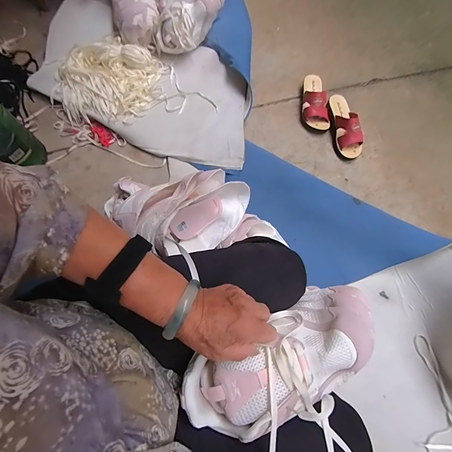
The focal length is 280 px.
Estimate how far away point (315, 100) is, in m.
0.938
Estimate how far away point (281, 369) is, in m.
0.310
